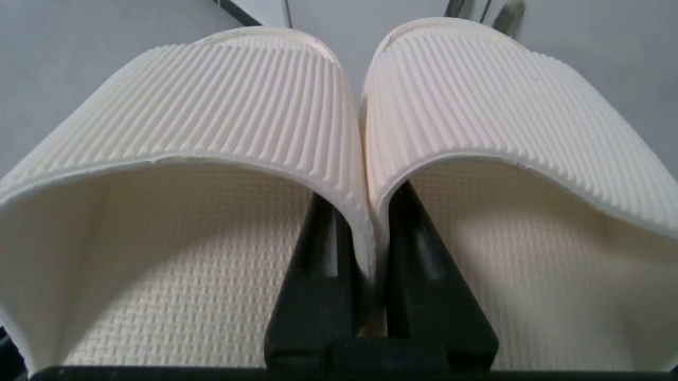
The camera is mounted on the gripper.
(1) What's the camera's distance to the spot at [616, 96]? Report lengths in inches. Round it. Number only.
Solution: 11
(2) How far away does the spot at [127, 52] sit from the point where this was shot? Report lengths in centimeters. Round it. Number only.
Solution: 134
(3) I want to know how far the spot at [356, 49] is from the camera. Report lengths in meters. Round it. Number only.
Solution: 0.48
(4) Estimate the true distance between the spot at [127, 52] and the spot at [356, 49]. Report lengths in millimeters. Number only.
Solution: 1253
